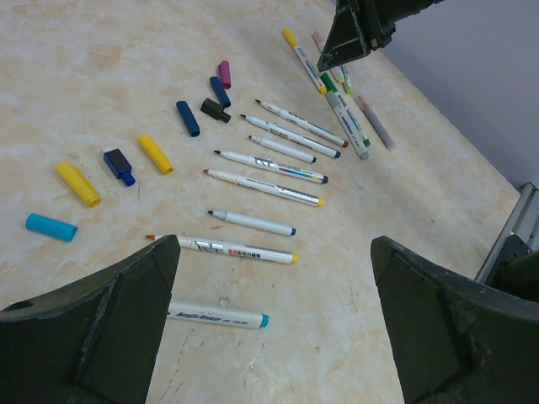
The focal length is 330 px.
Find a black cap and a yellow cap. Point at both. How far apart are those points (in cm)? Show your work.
Black cap: at (215, 109), depth ≈ 36.2 cm
Yellow cap: at (77, 183), depth ≈ 25.6 cm
Difference in the image plane ≈ 12.5 cm
Depth difference = 36.2 - 25.6 = 10.6 cm
Straight-line distance = √(difference in the image plane² + depth difference²) = √(12.5² + 10.6²) = 16.4 cm
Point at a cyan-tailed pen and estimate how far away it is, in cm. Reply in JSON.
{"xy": [217, 315], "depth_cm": 24.8}
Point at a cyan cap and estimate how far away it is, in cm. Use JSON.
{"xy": [50, 226], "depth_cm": 23.2}
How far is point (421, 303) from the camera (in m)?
0.098
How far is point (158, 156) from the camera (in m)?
0.301
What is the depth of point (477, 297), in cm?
7.8
